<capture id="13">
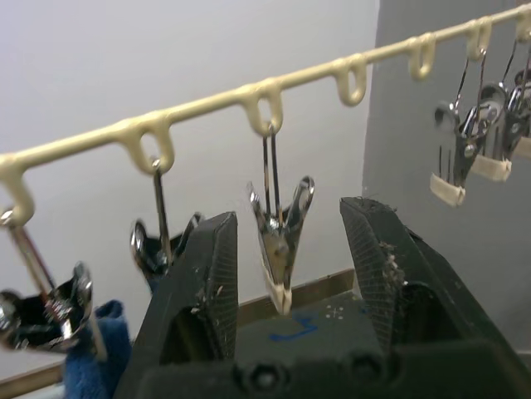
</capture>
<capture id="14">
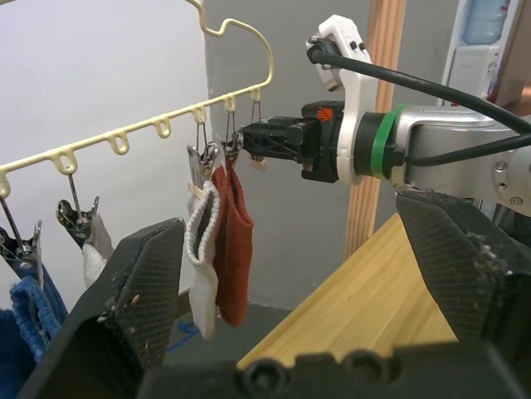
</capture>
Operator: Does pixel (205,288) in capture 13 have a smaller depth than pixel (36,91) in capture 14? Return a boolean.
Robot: true
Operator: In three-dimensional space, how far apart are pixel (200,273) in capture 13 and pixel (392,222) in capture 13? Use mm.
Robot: 48 mm
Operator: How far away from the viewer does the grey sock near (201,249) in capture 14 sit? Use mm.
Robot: 237 mm
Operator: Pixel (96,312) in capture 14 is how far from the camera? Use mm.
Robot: 61 mm
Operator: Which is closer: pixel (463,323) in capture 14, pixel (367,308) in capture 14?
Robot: pixel (463,323) in capture 14
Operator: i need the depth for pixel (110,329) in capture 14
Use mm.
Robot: 62 mm
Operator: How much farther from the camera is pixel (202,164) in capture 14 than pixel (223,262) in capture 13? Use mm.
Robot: 171 mm
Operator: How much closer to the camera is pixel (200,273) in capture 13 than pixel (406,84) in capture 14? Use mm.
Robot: 111 mm
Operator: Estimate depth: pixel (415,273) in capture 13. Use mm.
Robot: 66 mm
